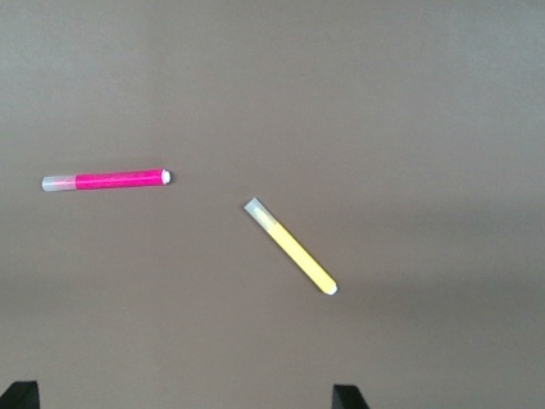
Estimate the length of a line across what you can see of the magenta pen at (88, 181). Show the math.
Actual span ≈ 13.7 cm
Opposite edges: (42, 184), (170, 176)
Span in the image = sqrt((170 - 42)^2 + (184 - 176)^2) = 128 px
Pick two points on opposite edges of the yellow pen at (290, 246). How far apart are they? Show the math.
Actual span ≈ 13.4 cm
Opposite edges: (248, 202), (334, 292)
Span in the image = sqrt((334 - 248)^2 + (292 - 202)^2) = 124 px
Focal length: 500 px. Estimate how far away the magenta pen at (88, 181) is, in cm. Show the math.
Depth = focal length * actual span / span in the image = 500 * 13.7 / 128 = 53.5 cm
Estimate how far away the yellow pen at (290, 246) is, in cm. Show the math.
Depth = focal length * actual span / span in the image = 500 * 13.4 / 124 = 54.0 cm
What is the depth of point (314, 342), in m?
0.55
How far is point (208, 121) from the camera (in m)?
0.50
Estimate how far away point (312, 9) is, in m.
0.47
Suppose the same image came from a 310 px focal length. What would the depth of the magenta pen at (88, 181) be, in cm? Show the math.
Depth = focal length * actual span / span in the image = 310 * 13.7 / 128 = 33.2 cm
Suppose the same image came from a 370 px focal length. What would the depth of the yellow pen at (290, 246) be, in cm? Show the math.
Depth = focal length * actual span / span in the image = 370 * 13.4 / 124 = 40.0 cm
